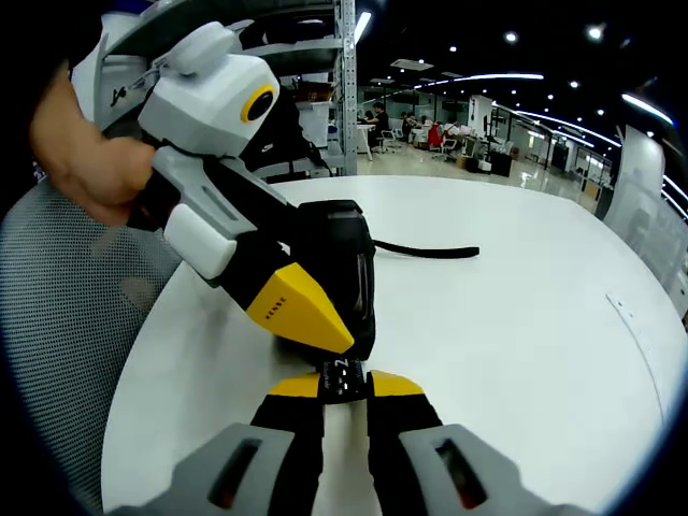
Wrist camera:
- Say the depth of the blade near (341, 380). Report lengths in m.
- 0.115 meters
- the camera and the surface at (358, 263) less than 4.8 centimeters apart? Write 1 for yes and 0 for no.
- 0
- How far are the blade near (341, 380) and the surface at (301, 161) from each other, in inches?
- 38.3 inches
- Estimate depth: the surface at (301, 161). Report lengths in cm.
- 91.0 centimeters
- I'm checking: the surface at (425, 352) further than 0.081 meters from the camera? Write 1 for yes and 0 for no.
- 1
